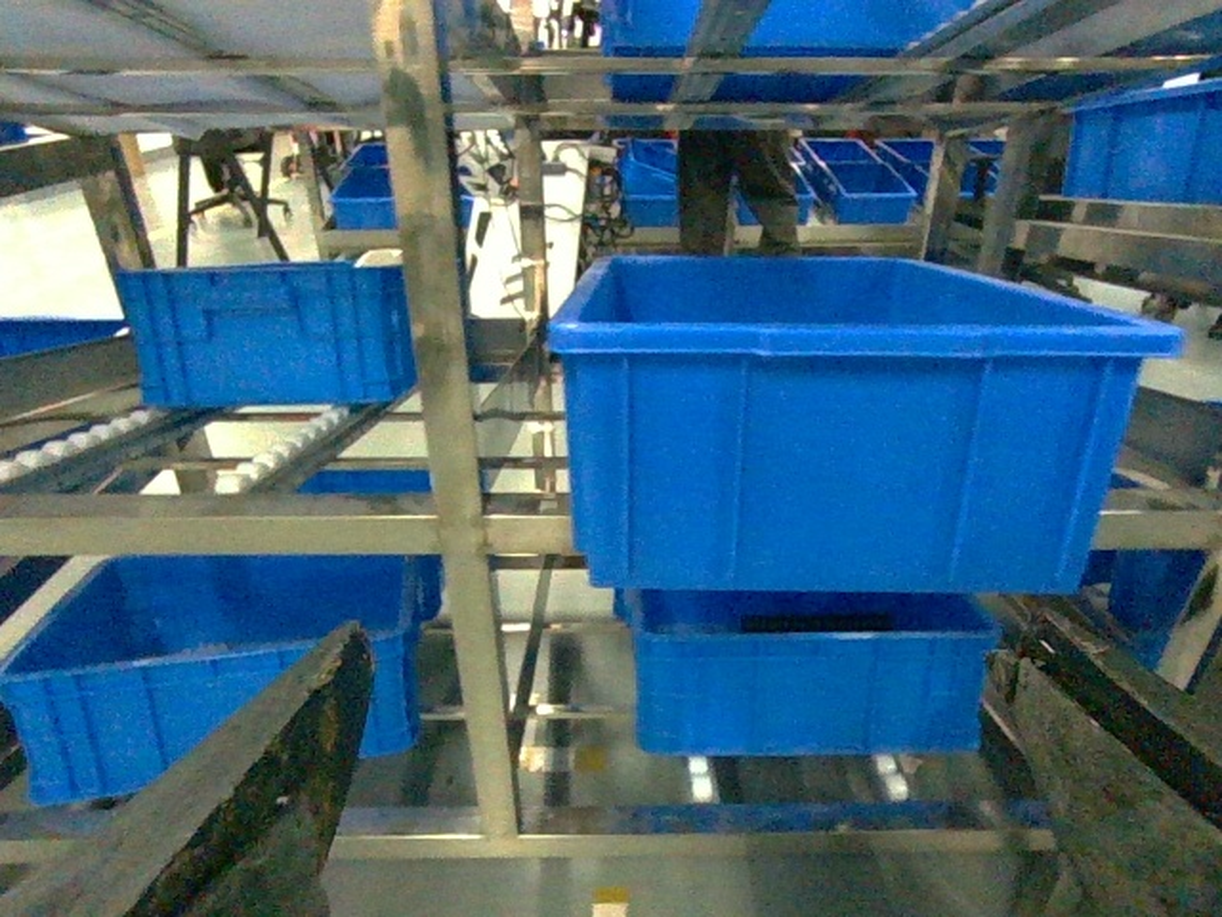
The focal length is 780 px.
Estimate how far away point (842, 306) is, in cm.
88.1
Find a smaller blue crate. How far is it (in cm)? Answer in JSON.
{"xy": [1142, 144], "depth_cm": 108.7}
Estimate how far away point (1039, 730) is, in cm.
9.9
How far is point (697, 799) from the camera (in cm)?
118.7
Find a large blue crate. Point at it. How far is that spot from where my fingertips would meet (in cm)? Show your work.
Where the fingertips would meet: pixel (696, 652), depth ≈ 10.0 cm
Large blue crate: pixel (264, 333), depth ≈ 90.6 cm
Forward = object depth - fingertip depth = 90.6 - 10.0 = 80.6 cm
Right of the fingertips ≈ -43.7 cm
Down from the fingertips ≈ -19.3 cm
Straight-line distance = √(forward² + right² + down²) = √(80.6² + (-43.7)² + (-19.3)²) = 93.7 cm
